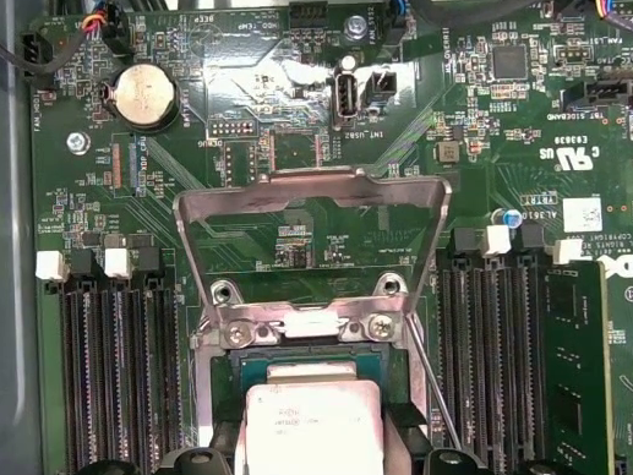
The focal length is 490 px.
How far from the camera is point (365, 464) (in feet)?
0.505

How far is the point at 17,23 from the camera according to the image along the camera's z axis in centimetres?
15.3

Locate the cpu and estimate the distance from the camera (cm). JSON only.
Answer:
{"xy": [314, 445], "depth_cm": 15.3}

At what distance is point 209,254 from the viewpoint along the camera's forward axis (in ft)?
0.528

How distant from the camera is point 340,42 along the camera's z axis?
0.165 meters

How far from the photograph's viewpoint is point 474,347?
164mm

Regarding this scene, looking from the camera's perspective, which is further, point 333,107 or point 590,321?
point 333,107

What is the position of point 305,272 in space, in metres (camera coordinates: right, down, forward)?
(-0.004, 0.012, 0.163)

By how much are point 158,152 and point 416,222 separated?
9.0 cm

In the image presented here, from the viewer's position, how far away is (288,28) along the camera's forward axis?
16.4 centimetres

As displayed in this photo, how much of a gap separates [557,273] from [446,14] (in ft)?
0.288

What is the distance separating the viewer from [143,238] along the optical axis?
0.522 feet

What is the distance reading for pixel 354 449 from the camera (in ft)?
0.504

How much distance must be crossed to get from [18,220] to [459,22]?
156mm

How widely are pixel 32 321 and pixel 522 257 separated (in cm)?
15.9

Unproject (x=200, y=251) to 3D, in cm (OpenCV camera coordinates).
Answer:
(-3.9, 0.5, 16.1)

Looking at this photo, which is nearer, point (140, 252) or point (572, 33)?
point (140, 252)
